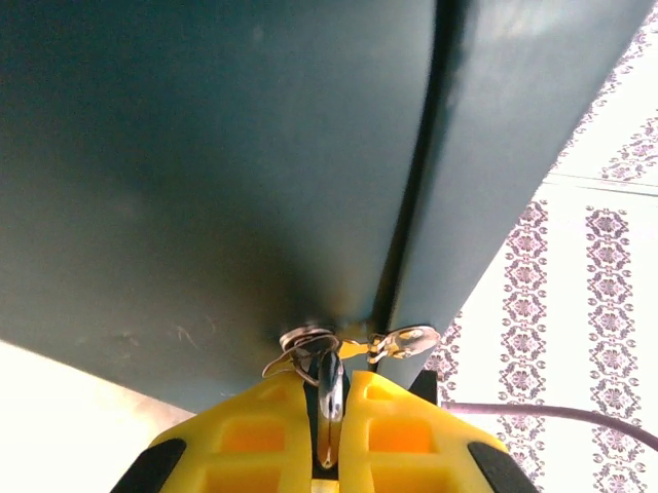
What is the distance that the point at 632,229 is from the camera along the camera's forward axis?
70.7 cm

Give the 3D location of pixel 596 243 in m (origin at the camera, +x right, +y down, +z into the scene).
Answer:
(0.483, -0.010, 0.704)

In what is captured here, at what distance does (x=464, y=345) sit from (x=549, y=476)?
0.699 ft

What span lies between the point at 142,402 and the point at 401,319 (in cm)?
15.5

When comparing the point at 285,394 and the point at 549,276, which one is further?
the point at 549,276

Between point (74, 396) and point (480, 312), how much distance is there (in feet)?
2.120

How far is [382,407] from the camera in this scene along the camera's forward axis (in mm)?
74

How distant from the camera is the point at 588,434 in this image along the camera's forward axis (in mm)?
595

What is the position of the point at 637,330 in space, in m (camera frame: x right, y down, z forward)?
(0.508, 0.129, 0.643)

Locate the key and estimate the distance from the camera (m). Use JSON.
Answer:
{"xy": [329, 371], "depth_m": 0.080}

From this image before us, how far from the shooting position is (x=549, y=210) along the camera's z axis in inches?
29.08

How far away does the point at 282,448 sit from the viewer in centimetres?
7.0

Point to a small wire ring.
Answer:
[300, 344]

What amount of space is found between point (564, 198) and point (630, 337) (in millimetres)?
261

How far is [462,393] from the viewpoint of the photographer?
2.081ft

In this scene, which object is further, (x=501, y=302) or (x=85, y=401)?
(x=501, y=302)

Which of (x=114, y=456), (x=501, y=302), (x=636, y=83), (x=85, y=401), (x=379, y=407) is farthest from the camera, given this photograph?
(x=501, y=302)

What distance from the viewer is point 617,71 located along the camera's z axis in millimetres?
519

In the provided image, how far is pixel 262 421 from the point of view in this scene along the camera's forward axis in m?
0.071
